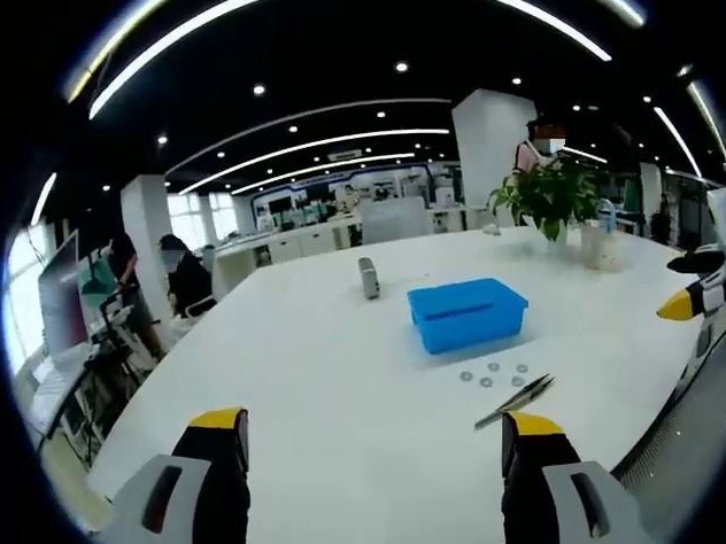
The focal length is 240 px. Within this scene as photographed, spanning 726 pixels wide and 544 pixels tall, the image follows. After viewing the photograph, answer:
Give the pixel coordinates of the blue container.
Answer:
(468, 313)

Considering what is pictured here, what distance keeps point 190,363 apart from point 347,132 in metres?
5.243

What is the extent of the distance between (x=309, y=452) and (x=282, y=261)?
2847 mm

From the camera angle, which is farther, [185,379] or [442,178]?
[442,178]

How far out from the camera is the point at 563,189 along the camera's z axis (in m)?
0.492

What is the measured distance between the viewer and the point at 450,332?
304mm

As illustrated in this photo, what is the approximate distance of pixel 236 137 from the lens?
123.41 inches

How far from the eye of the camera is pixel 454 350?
312 mm

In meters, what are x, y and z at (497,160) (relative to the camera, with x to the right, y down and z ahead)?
(1.896, -1.670, 2.814)

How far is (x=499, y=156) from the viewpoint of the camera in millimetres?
2772

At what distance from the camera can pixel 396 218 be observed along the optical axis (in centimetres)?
177.4

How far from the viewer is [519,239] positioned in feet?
2.875

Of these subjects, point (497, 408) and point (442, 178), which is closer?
point (497, 408)

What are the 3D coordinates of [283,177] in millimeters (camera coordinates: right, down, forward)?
(-1968, -2355, 5395)

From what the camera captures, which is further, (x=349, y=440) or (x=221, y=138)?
(x=221, y=138)

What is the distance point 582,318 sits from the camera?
288 millimetres

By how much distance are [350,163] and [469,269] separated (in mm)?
5408

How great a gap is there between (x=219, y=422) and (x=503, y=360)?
0.318 meters
